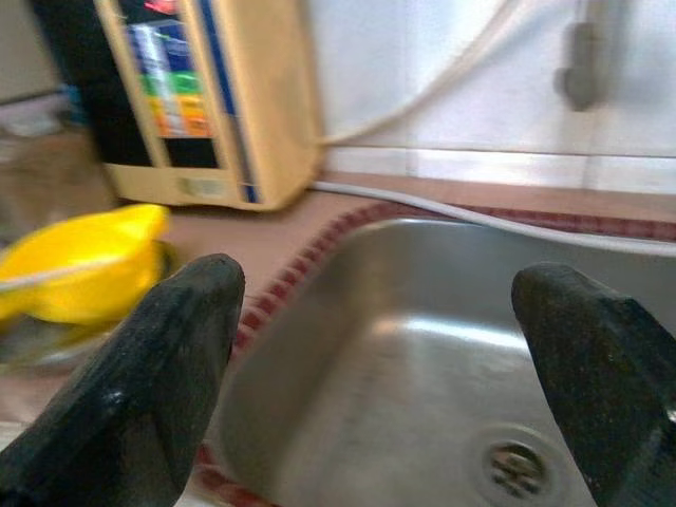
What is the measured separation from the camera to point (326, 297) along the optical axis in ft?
1.367

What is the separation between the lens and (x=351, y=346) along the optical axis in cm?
46.2

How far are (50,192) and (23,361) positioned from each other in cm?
21.0

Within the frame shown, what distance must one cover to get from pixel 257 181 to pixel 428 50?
226 mm

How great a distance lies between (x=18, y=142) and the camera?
1.320ft

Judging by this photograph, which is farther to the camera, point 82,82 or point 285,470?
point 82,82

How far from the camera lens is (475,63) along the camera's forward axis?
431 millimetres

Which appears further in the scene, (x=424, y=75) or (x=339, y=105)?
(x=339, y=105)

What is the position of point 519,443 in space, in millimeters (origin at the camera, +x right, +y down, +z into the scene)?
(164, 177, 385)

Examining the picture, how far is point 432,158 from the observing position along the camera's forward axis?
1.642 feet

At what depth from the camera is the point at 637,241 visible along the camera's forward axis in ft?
1.214

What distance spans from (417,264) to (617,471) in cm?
39.8

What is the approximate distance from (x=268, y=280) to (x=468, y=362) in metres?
0.236

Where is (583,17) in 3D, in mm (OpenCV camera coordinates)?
(218, -206, 378)

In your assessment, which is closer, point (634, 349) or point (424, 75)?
point (634, 349)

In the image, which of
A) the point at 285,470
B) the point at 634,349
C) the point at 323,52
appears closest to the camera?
the point at 634,349

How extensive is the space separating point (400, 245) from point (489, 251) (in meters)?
0.090

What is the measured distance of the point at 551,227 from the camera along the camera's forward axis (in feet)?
1.307

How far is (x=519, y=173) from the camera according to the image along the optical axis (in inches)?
18.42

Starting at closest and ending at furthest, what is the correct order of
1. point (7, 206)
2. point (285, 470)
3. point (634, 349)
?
point (634, 349) < point (285, 470) < point (7, 206)

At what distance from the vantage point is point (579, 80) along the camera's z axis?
1.129ft

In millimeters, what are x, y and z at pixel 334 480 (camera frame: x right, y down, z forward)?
(-4, 203, 371)

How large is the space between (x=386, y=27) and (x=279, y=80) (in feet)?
0.445
